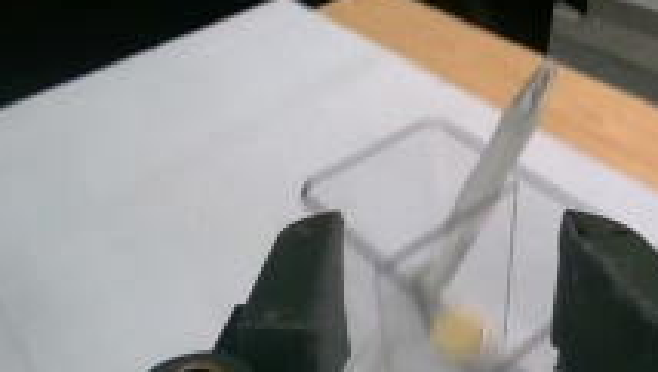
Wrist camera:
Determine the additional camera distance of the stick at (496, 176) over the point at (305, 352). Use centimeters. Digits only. 14.1
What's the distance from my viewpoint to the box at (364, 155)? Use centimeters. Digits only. 23.2
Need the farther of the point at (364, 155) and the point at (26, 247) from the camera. point at (26, 247)
